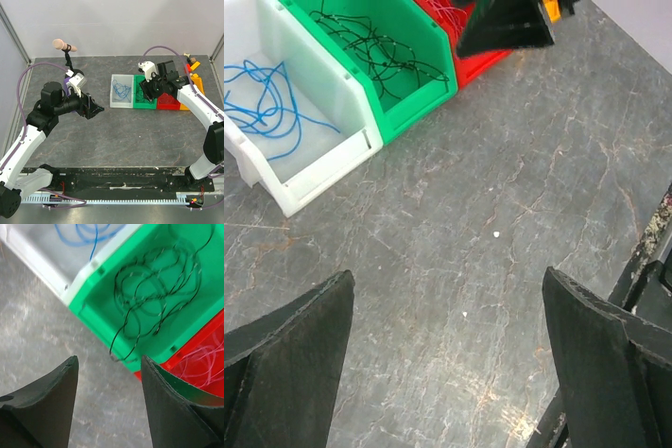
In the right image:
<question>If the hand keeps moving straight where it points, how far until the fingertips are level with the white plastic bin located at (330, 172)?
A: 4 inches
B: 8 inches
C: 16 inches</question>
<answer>B</answer>
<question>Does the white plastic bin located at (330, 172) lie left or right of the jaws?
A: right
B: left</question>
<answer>B</answer>
